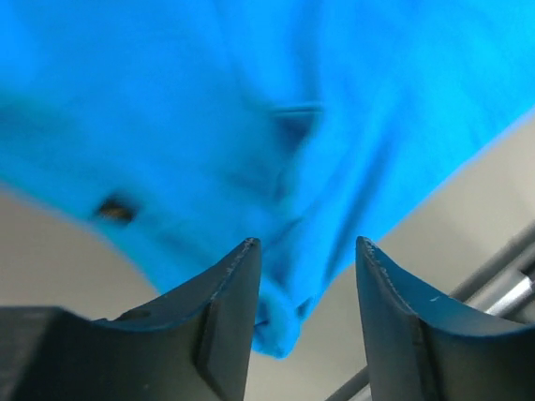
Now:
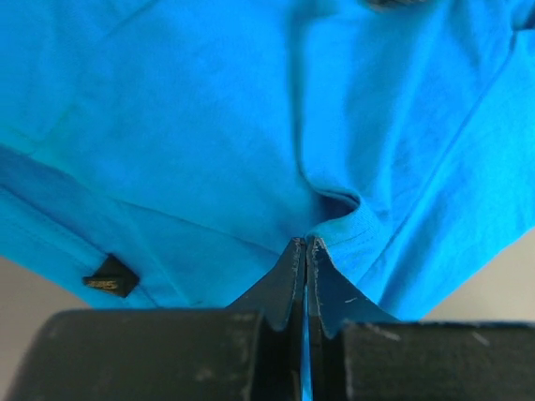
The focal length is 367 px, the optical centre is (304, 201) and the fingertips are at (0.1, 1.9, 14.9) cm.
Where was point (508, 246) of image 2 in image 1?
[468, 163]
